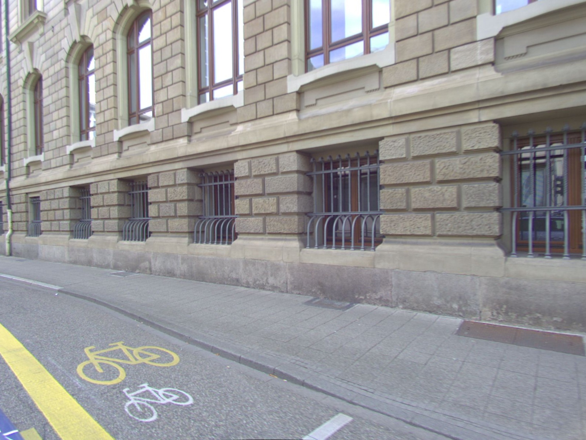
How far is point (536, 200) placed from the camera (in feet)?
17.1

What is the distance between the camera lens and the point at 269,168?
7243mm

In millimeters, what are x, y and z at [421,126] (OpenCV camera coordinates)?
(1918, -1362, 5602)

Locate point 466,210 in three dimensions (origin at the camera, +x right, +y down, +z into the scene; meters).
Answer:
(2.44, -0.13, 5.34)

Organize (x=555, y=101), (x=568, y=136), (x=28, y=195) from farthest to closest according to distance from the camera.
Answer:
(x=28, y=195) → (x=568, y=136) → (x=555, y=101)

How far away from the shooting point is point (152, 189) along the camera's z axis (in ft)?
31.0

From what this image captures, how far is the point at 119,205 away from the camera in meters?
10.7

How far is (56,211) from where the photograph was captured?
1291 cm

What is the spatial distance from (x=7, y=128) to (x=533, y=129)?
64.6ft

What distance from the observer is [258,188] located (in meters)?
7.37

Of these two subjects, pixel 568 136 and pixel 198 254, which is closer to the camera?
pixel 568 136

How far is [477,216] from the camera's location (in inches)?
205

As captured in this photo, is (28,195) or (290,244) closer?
(290,244)

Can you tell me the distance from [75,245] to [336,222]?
9205 millimetres

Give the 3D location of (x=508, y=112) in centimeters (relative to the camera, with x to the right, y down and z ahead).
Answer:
(284, -139, 501)

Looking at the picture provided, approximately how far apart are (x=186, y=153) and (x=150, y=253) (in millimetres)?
2854

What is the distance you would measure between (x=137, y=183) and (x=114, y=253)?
2.12 m

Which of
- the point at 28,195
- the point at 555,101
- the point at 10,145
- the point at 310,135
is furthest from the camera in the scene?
the point at 10,145

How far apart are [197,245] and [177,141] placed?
2.61m

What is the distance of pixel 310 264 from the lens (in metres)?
6.63

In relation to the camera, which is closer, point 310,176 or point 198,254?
point 310,176

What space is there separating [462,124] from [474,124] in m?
0.15

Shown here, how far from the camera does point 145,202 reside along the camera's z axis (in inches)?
434
